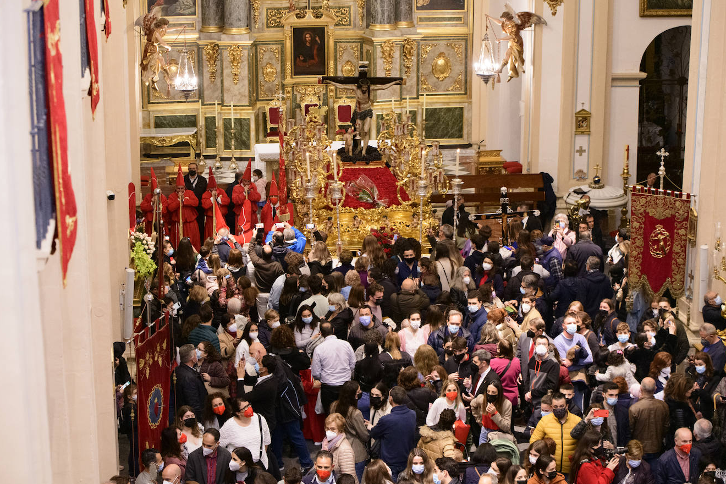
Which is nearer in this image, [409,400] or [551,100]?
[409,400]

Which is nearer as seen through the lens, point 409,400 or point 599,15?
point 409,400

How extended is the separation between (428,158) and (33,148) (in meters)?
13.6

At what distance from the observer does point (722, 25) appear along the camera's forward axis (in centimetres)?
1342

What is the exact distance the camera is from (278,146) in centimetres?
2299

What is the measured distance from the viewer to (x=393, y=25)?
87.0 feet

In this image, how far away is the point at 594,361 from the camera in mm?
10740

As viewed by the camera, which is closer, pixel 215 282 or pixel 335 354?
pixel 335 354

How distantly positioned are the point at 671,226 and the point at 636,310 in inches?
58.6

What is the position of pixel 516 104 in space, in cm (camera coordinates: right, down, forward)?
(369, -331, 2425)

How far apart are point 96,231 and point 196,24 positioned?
19.6 metres

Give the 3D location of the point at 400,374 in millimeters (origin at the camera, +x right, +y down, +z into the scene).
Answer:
(367, 1294, 9791)

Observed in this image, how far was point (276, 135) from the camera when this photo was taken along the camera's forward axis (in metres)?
25.8

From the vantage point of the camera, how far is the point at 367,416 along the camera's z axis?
1028cm

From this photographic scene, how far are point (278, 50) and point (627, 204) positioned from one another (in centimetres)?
1175

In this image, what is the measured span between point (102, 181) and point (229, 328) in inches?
169

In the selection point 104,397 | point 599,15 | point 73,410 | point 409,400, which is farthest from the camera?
point 599,15

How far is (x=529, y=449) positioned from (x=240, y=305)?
4.42 m

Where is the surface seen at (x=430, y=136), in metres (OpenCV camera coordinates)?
(1.83, -2.88, 27.35)

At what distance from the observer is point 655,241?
14.1 m

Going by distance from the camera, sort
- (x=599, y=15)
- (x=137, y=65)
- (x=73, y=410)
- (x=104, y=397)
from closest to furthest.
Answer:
(x=73, y=410), (x=104, y=397), (x=599, y=15), (x=137, y=65)

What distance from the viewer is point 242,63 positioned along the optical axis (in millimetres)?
26436

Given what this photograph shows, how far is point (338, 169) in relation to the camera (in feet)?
60.0
